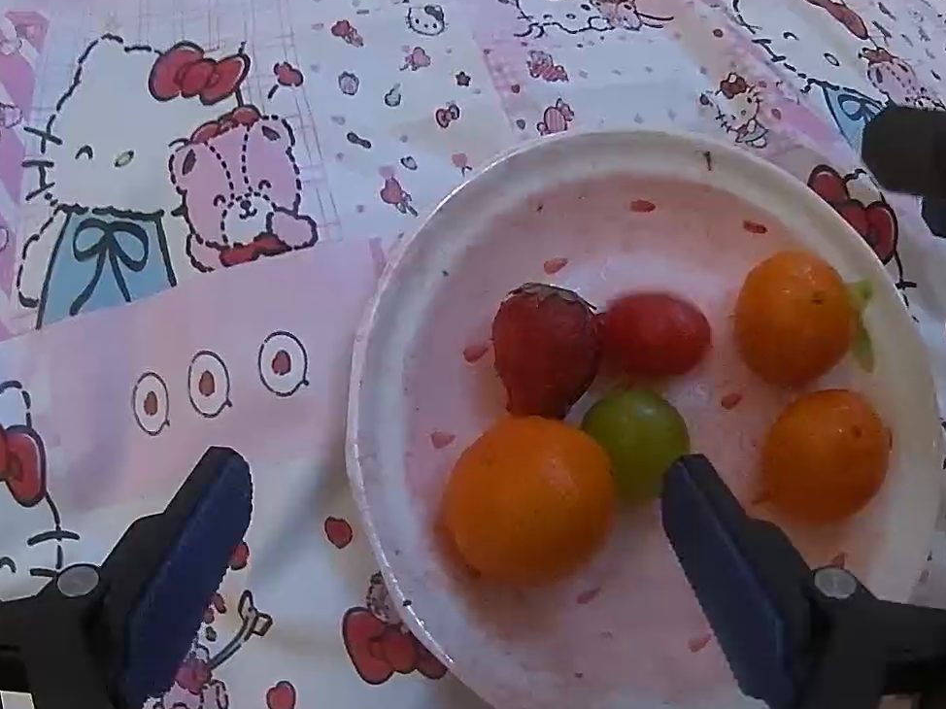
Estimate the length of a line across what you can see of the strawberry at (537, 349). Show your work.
True span ~ 3.1 cm
Endpoints: (491, 346), (599, 355)
Span in the image = sqrt((599 - 491)**2 + (355 - 346)**2) = 108 px
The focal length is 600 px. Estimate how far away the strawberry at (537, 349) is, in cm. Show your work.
Depth = focal length * true span / span in the image = 600 * 3.1 / 108 = 17.2 cm
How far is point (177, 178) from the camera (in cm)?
18.2
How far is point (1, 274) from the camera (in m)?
0.161
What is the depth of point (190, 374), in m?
0.162
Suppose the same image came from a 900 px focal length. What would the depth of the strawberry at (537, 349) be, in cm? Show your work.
Depth = focal length * true span / span in the image = 900 * 3.1 / 108 = 25.8 cm
